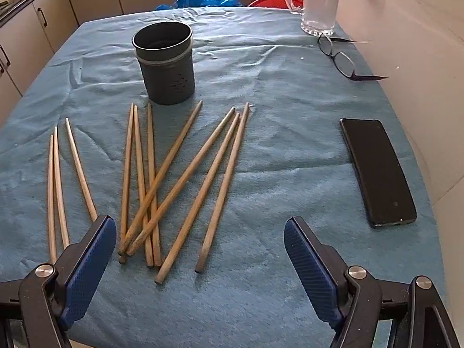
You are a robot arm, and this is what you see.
If this shot were printed on clear film and looked at from the front, would the chopstick near 207,182 appear on the left or right of the black phone near 386,193? -> left
Would moving the black phone near 386,193 rightward in the camera view bring it horizontally closer to the chopstick near 207,182? -> no
